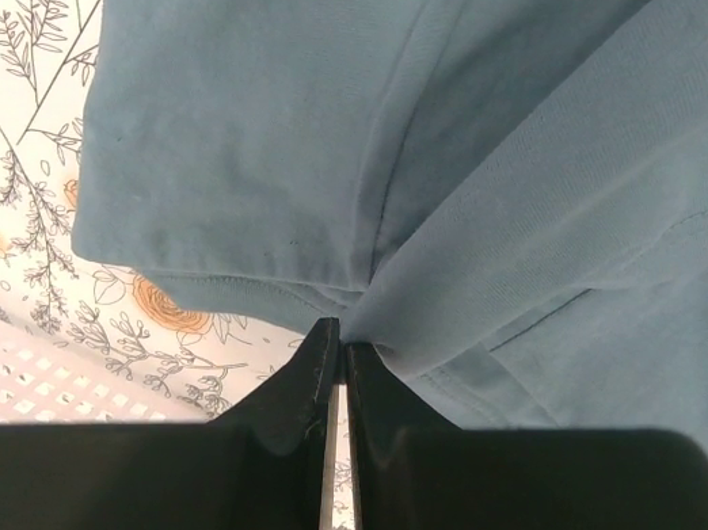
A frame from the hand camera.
range to pixel (x=482, y=87) - 15.1 cm
pixel (x=582, y=14) distance to camera - 13.4 cm
Distance (pixel (x=311, y=44), pixel (x=482, y=87)) - 5.1 cm
farthest of pixel (x=311, y=44) and pixel (x=631, y=57) - pixel (x=311, y=44)
